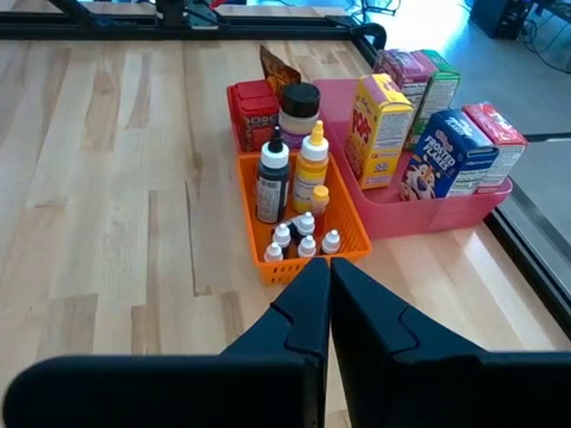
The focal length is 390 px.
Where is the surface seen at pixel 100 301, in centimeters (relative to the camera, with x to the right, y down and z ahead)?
(-17.4, 8.3, 36.9)

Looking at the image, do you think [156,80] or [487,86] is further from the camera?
[487,86]

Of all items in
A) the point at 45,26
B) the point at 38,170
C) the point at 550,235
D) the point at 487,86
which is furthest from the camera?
the point at 487,86

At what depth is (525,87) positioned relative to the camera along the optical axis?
259.1 centimetres

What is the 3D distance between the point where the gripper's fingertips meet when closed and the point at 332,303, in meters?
0.017

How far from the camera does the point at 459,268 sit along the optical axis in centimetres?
42.8

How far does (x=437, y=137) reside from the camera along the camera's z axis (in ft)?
1.345

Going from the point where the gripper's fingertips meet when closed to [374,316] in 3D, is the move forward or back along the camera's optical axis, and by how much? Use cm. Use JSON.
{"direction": "back", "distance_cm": 3.8}

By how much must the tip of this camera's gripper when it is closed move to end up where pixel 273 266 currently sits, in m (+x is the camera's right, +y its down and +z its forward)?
(-0.026, 0.031, 0.253)

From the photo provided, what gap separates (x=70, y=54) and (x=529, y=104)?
105.42 inches

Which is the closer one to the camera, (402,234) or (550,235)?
(402,234)

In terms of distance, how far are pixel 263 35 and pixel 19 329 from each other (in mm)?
647

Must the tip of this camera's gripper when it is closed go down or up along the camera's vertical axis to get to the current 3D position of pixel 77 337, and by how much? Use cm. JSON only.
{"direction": "down", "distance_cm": 9.0}

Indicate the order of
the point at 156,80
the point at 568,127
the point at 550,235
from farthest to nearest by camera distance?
1. the point at 568,127
2. the point at 550,235
3. the point at 156,80

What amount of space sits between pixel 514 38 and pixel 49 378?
3.885m

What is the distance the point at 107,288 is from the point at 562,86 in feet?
10.770

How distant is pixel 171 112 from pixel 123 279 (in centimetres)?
29.1

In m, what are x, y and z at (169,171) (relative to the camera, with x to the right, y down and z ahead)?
(-0.146, -0.053, 0.494)

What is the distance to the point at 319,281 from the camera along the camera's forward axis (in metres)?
0.088

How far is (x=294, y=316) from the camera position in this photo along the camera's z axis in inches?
2.78

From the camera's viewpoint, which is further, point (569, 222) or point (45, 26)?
point (569, 222)

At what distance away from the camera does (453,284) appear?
0.413 meters

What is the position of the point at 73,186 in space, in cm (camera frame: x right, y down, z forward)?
(-25.1, -3.3, 46.4)

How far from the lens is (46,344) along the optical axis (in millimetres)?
338

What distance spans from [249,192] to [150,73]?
0.337m

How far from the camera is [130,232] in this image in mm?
426

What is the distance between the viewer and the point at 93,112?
0.562 metres
